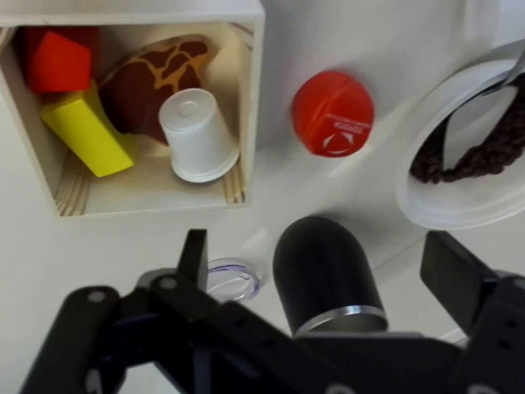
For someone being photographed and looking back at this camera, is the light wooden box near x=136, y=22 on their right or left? right
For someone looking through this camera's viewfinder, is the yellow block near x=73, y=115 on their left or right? left
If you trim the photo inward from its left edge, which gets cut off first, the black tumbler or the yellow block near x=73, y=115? the yellow block
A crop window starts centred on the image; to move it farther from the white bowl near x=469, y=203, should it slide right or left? left
